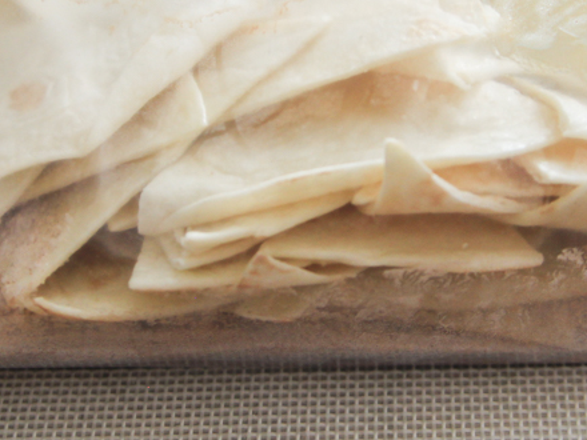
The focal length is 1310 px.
the flour tortilla wedge at pixel <338, 146> depth value: 0.248 meters
pixel <536, 262> / the flour tortilla wedge at pixel <338, 146> distance: 0.044 meters
pixel <159, 200> distance from lens: 0.245 meters
